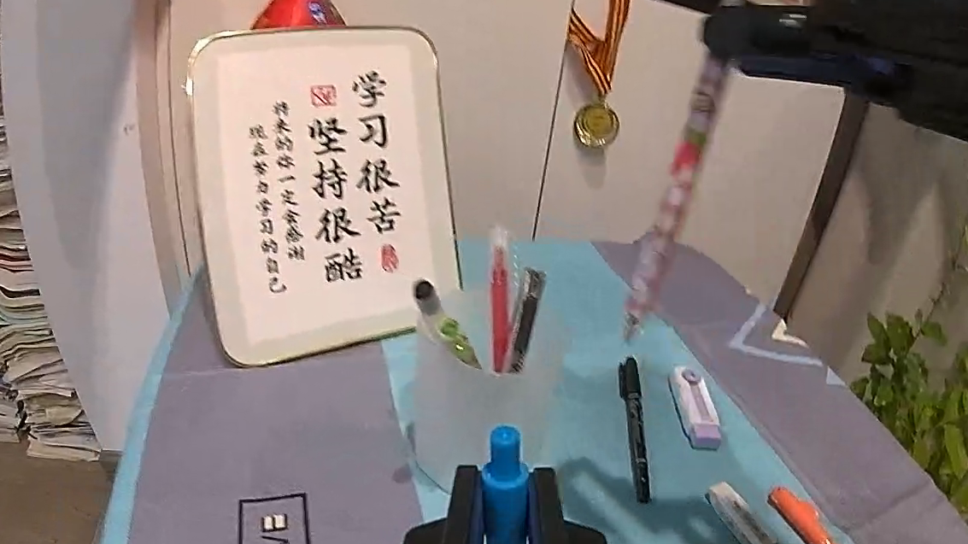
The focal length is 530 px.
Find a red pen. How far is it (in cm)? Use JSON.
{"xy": [497, 234], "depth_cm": 27.7}
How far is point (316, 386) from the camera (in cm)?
33.9
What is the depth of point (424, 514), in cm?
27.2
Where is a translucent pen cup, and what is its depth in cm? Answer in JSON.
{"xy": [459, 400], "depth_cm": 24.1}
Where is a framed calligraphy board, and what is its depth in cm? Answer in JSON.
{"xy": [321, 157], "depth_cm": 34.0}
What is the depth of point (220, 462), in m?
0.270
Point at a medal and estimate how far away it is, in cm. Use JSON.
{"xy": [596, 122], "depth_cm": 67.1}
